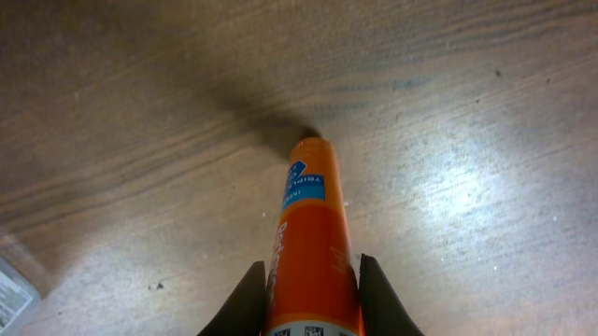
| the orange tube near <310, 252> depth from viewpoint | 8.1 centimetres |
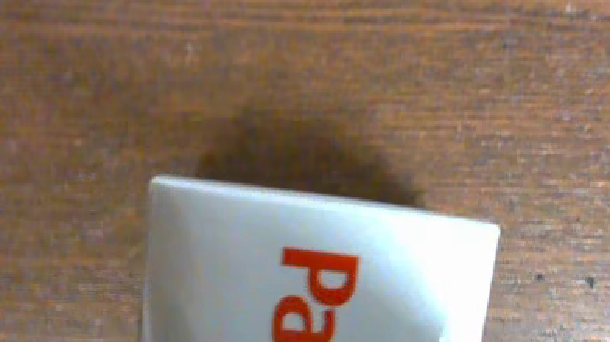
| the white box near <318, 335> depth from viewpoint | 7.2 centimetres |
